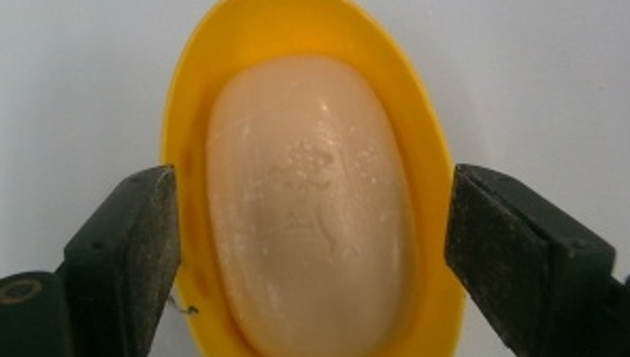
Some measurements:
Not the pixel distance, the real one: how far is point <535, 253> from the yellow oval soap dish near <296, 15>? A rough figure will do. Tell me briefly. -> About 89 mm.
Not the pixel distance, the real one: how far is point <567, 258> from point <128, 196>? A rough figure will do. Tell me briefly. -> About 69 mm.
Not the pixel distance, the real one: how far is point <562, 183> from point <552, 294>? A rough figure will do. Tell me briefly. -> About 125 mm.
